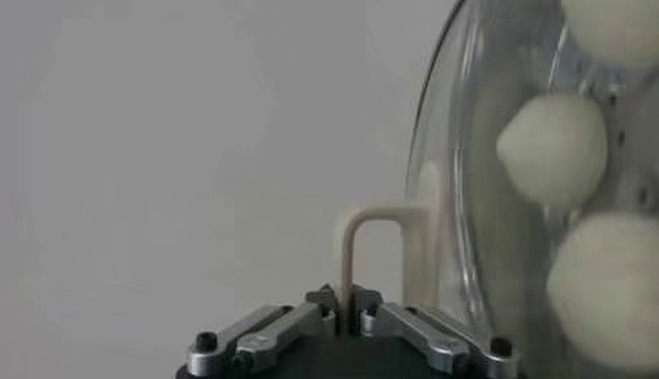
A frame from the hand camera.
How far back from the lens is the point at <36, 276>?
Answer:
Roughly 51.5 cm from the viewpoint.
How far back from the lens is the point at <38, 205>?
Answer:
Roughly 50.2 cm from the viewpoint.
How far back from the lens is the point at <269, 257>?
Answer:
Roughly 51.9 cm from the viewpoint.
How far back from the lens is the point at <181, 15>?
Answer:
Roughly 47.2 cm from the viewpoint.
